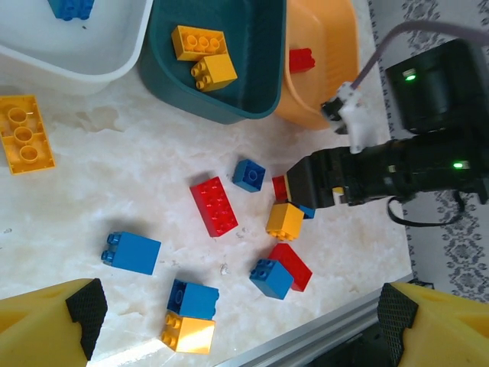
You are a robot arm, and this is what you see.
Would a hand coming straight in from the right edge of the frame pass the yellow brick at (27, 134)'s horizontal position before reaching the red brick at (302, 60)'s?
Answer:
no
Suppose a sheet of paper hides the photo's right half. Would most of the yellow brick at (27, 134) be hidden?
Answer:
no
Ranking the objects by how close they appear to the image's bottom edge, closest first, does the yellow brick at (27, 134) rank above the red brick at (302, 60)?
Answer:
yes
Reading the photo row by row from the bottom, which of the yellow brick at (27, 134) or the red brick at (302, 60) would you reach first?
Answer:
the yellow brick
